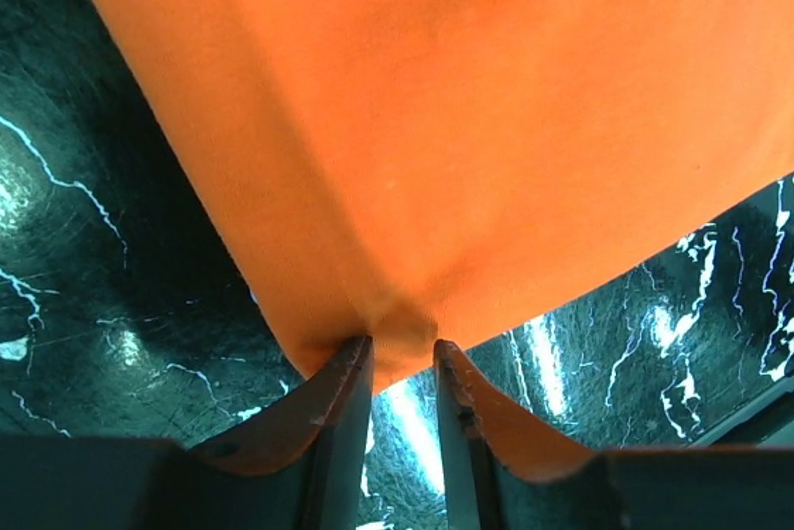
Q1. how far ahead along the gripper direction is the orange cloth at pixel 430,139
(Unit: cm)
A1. 2.8 centimeters

